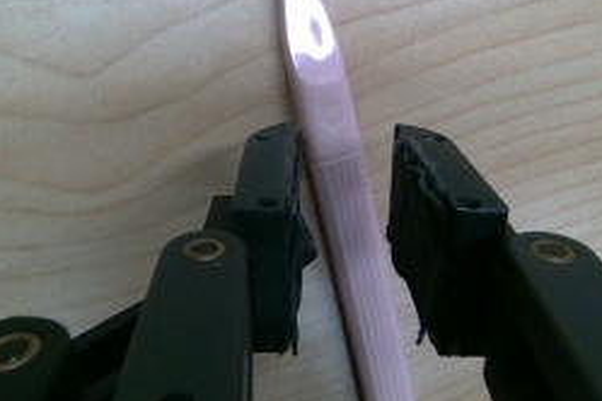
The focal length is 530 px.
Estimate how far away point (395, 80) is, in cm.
12.0
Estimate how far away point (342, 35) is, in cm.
11.6
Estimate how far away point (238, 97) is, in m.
0.114
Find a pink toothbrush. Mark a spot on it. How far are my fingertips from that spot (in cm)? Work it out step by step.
Where the fingertips would meet: at (339, 171), depth ≈ 11.2 cm
Pink toothbrush: at (322, 95), depth ≈ 11.5 cm
Ahead = object depth − fingertip depth = 11.5 − 11.2 = 0.3 cm
Right of the fingertips ≈ -0.3 cm
Down from the fingertips ≈ -1.7 cm
Distance = √(ahead² + right² + down²) = √(0.3² + (-0.3)² + (-1.7)²) = 1.8 cm
